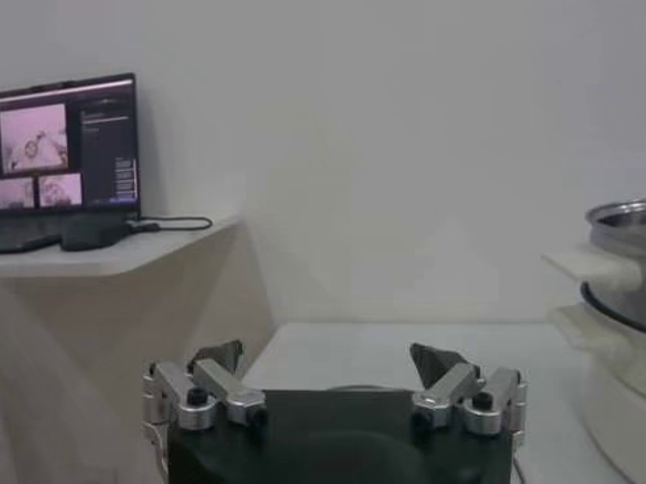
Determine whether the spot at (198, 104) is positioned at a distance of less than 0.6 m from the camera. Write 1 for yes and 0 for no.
0
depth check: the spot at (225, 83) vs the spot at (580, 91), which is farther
The spot at (225, 83).
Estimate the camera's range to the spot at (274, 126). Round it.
0.74 m.
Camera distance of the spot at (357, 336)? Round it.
0.70 m.
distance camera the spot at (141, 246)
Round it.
0.54 m.
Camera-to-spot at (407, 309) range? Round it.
0.75 m.
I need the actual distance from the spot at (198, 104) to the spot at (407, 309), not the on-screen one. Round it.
0.51 m.
